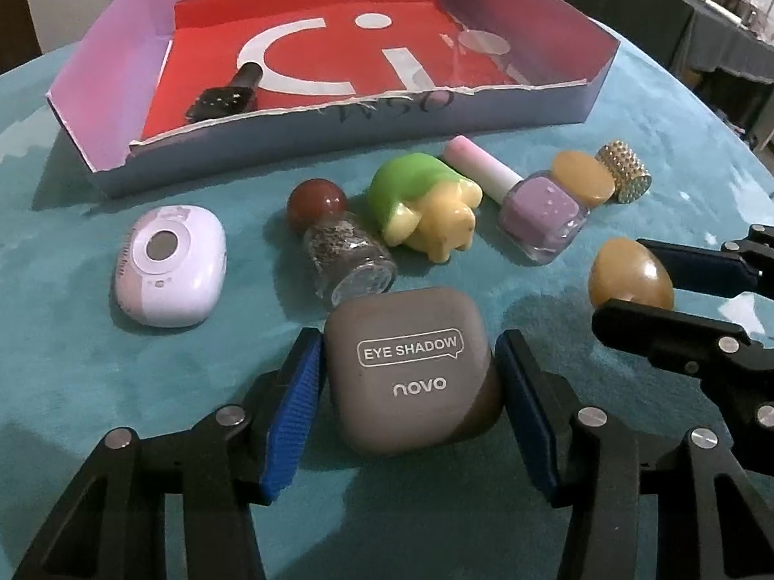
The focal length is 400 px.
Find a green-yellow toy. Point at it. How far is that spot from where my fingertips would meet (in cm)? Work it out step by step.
Where the fingertips would meet: pixel (408, 341), depth ≈ 13.1 cm
Green-yellow toy: pixel (420, 202), depth ≈ 15.1 cm
Forward = object depth - fingertip depth = 15.1 - 13.1 = 2.0 cm
Right of the fingertips ≈ 0.5 cm
Down from the fingertips ≈ -4.8 cm
Straight-line distance = √(forward² + right² + down²) = √(2.0² + 0.5² + (-4.8)²) = 5.2 cm
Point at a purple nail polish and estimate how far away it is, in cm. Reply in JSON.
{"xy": [539, 217], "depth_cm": 16.9}
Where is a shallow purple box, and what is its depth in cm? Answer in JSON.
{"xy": [560, 57], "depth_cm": 26.4}
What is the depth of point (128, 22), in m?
0.20
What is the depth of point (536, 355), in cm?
14.7
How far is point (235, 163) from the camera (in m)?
0.18
